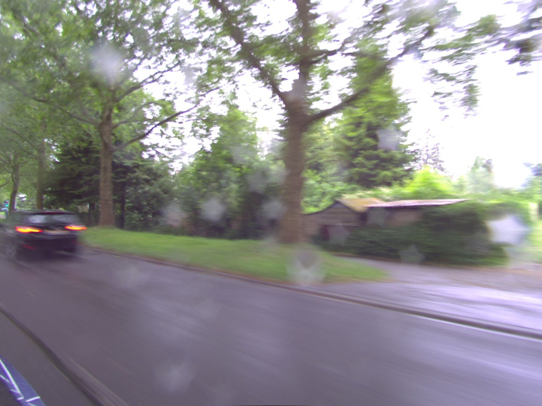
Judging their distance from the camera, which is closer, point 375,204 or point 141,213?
point 375,204

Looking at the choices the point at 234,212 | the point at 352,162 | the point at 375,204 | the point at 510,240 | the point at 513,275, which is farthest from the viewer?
the point at 352,162

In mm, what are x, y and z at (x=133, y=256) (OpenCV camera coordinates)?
(-4228, 1608, 10452)

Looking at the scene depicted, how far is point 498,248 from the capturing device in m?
12.4

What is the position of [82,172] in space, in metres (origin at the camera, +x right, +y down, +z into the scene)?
(-17.29, -2.77, 31.16)

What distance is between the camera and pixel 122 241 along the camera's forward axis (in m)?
13.2

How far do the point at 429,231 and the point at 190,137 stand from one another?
1816cm

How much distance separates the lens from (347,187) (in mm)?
29423

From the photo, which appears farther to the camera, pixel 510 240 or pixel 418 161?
pixel 418 161

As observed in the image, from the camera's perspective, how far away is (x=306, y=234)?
433 inches

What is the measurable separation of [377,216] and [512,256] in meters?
5.05

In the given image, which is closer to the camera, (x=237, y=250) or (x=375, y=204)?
(x=237, y=250)

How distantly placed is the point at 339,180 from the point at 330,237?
15.3 meters

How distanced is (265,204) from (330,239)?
450 centimetres

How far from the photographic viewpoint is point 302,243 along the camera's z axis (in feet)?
34.8

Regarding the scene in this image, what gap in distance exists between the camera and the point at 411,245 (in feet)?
43.2

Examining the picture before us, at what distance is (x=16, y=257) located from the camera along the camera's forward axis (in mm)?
8879

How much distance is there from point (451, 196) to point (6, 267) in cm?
1931

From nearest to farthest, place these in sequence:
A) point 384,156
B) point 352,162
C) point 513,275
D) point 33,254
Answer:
1. point 33,254
2. point 513,275
3. point 384,156
4. point 352,162

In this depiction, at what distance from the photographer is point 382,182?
28789 mm

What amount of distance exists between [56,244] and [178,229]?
53.9 feet

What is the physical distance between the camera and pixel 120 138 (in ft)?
96.6

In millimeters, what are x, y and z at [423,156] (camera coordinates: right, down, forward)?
(14755, -4333, 32540)
